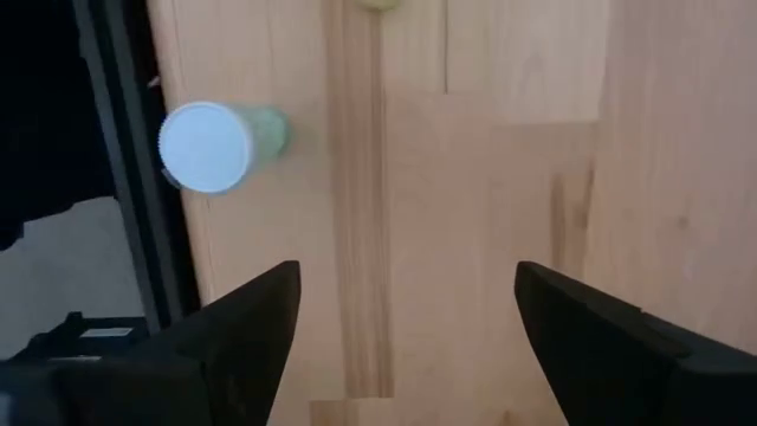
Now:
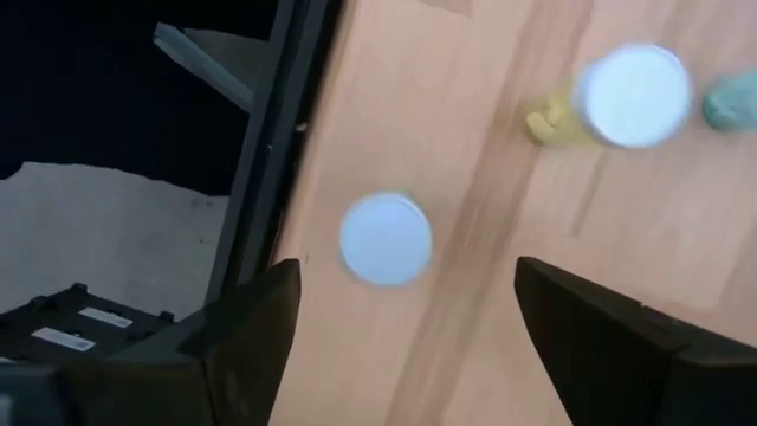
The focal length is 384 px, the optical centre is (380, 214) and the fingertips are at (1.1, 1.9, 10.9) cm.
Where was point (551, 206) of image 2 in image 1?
[411, 68]
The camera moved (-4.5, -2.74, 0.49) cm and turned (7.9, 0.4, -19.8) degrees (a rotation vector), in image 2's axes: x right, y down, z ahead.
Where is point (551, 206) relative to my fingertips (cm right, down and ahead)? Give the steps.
In image 1: (411, 68)
Lens distortion: small
Corrected for the turn = (411, 68) rotated by (-7.9, -0.4, 19.8) degrees = (444, 143)
Parallax in x = 444 - 551 = -107 px
Pixels from centre = 444 - 380 = 64 px
Depth = (focal length * move right - pixels from centre * move ahead) / parallax = (384 * (-4.5) - 64 * 0.49) / (-107) = (-1728 - 31.36) / (-107) = -1759.36 / (-107) = 16.4 cm
Right of the camera = (x - centre x) * depth / focal length = (551 - 380) * 16.4 / 384 = 7.3 cm
Down from the camera = (y - centre y) * depth / focal length = (206 - 214) * 16.4 / 384 = -0.3 cm
Offset = (right, down, depth) - fingertips = (7.3, -0.3, 16.4) - (1.1, 1.9, 10.9) = (6.2, -2.2, 5.5) cm
Between the fingers? no
